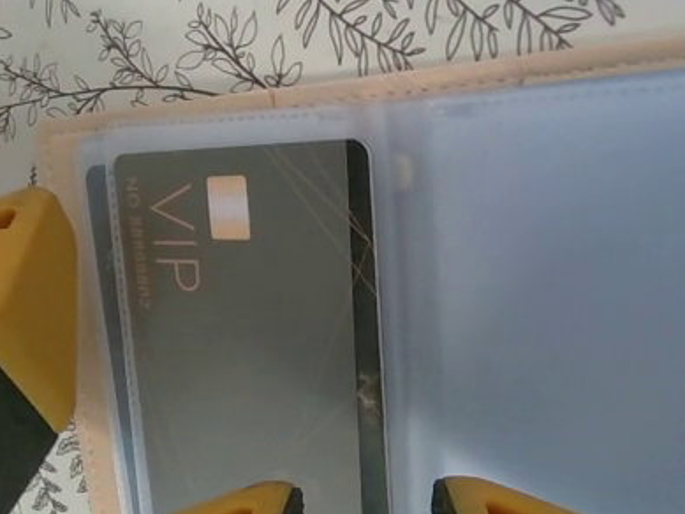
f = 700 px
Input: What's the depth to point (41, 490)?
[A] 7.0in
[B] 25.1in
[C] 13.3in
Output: [A] 7.0in
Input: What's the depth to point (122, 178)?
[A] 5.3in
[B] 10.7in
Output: [A] 5.3in
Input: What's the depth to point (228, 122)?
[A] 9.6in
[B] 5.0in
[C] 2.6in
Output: [B] 5.0in
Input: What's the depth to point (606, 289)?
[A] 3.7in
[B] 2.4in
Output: [A] 3.7in
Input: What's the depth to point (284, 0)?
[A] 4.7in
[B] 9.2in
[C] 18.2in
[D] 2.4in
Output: [A] 4.7in
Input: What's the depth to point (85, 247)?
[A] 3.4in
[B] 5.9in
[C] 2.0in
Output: [B] 5.9in
